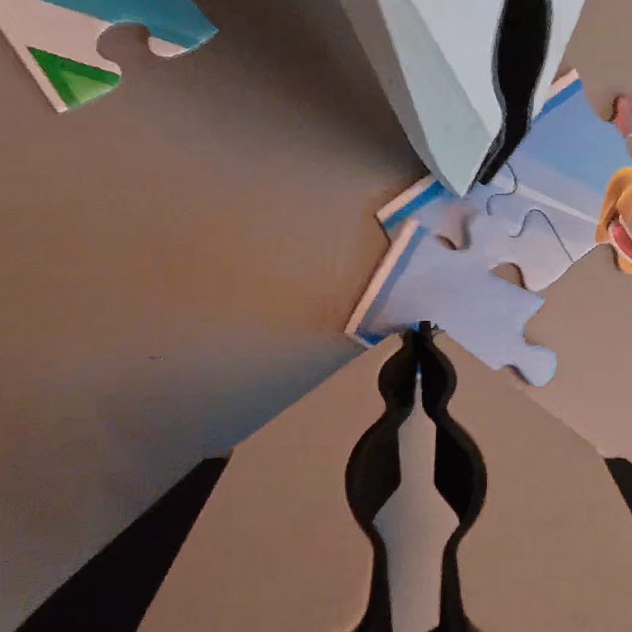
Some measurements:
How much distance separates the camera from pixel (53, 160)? 15.1cm
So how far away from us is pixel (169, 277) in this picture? 15.1cm
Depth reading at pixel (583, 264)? 16.3cm
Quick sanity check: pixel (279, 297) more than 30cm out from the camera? No
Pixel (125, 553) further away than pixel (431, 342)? No
